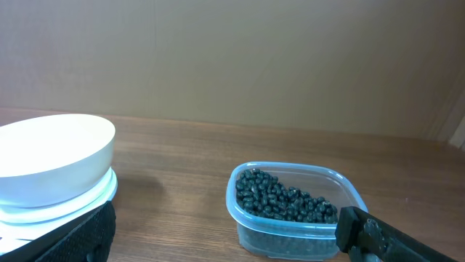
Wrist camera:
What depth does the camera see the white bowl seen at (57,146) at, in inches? 14.6
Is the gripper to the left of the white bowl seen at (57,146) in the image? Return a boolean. False
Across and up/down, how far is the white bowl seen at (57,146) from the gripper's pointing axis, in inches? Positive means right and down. (-10.9, 4.2)
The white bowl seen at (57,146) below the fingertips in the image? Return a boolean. False
